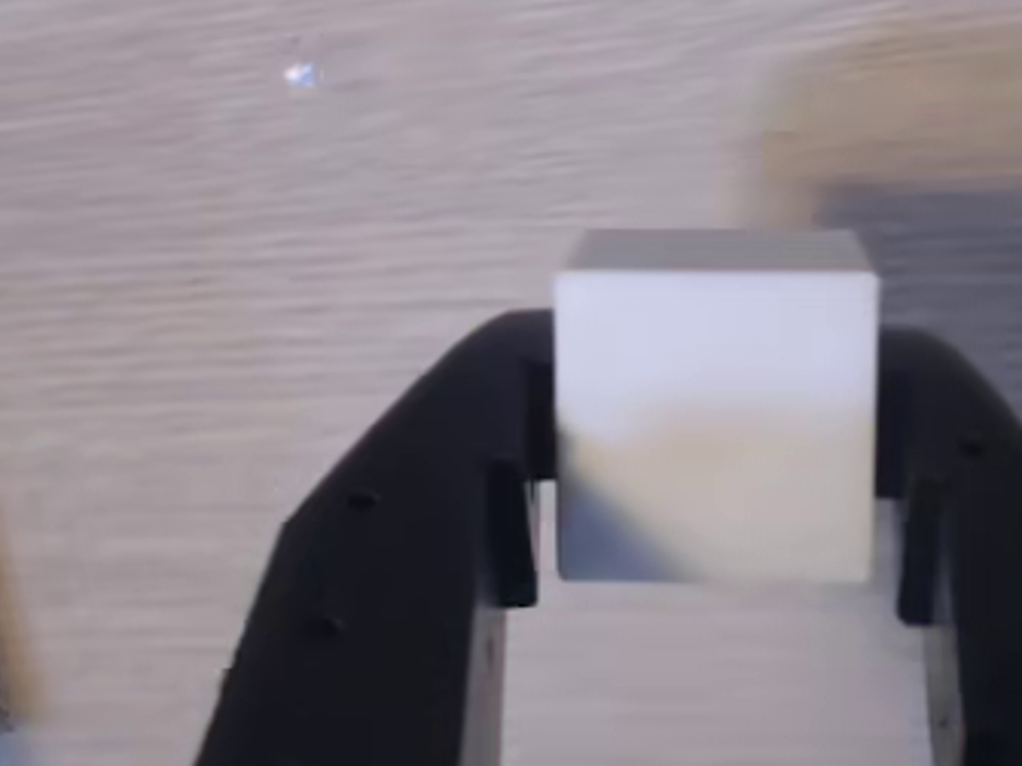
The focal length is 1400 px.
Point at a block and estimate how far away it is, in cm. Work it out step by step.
Pixel: (718, 352)
Edge pixels: (556, 405), (874, 405)
Size in pixels = 874 - 556 = 318 px
Actual size ≈ 2.8 cm
Distance = focal length × actual size / size in pixels = 1400 × 2.8 / 318 = 12.3 cm
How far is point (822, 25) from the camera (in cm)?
19.3
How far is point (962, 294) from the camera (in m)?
0.189
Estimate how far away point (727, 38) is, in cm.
19.7
